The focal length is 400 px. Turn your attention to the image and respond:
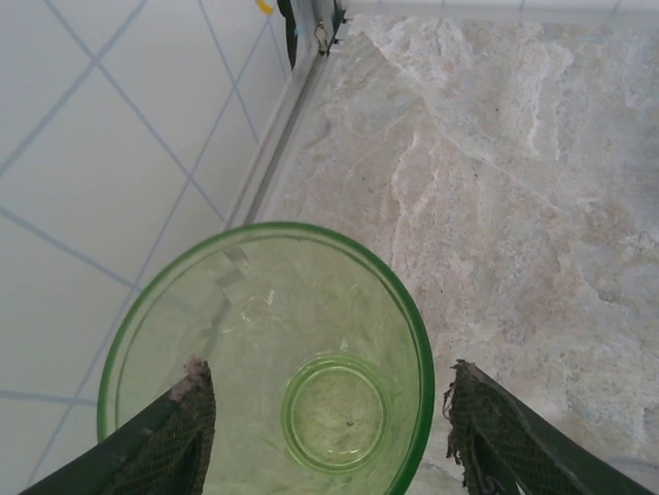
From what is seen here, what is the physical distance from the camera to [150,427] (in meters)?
0.065

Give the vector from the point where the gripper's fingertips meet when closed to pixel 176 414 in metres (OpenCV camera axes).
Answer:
(-0.028, -0.004, -0.025)

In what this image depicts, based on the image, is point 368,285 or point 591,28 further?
point 591,28

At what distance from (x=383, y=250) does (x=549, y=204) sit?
0.109m

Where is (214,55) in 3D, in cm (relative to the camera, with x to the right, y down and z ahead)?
(-7.9, -13.5, 28.0)

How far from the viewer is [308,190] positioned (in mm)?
290

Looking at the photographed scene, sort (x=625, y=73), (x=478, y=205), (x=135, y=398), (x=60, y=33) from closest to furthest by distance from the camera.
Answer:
(x=135, y=398) → (x=60, y=33) → (x=478, y=205) → (x=625, y=73)

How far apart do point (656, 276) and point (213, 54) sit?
30.9cm

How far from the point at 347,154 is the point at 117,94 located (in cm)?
15.4

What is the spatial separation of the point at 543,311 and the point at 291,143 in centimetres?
22.2

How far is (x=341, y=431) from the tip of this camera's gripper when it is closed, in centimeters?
13.7

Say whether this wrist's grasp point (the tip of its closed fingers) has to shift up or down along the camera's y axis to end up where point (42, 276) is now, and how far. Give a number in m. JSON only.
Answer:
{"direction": "up", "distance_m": 0.020}

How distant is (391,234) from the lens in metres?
0.264

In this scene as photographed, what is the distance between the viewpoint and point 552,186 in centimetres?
26.0

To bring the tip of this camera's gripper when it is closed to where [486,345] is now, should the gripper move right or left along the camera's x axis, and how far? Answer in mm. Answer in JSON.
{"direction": "right", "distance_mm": 87}

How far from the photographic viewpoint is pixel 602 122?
0.903 ft

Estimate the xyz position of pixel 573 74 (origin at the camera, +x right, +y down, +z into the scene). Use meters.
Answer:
(0.182, -0.130, 0.297)

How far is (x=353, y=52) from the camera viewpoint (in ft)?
1.135

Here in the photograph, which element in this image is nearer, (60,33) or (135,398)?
(135,398)

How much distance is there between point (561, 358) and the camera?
0.705ft

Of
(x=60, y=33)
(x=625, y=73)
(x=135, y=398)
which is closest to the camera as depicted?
(x=135, y=398)

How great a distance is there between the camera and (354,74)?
13.14 inches

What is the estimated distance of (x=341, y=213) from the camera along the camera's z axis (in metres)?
0.277

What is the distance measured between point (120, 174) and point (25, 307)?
0.268 ft

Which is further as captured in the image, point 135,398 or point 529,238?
point 529,238

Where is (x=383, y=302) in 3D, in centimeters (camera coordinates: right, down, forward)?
(1.5, 1.4, 10.8)

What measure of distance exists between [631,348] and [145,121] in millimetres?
295
